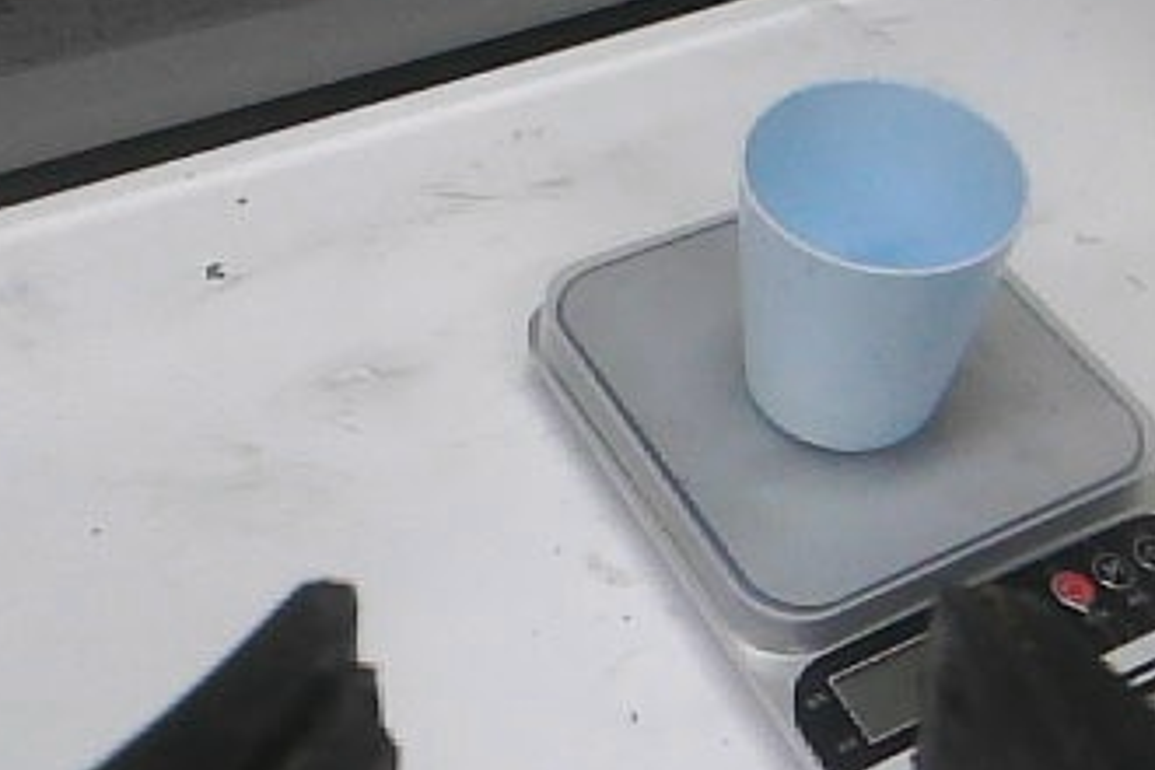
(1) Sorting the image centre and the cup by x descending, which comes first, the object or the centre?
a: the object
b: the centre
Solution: a
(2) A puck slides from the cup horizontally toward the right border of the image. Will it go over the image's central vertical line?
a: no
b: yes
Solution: a
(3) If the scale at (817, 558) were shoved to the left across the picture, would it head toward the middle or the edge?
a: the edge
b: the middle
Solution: b
